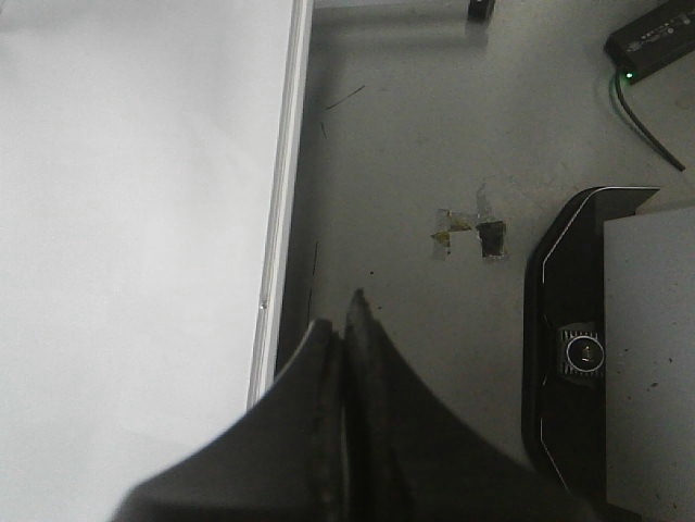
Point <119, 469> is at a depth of 10.9 in.
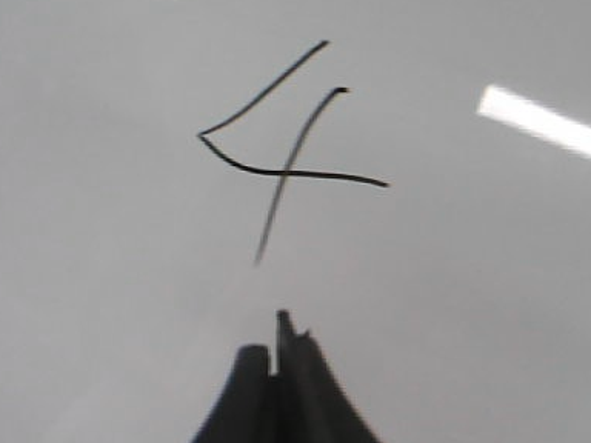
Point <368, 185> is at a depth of 14.4 in.
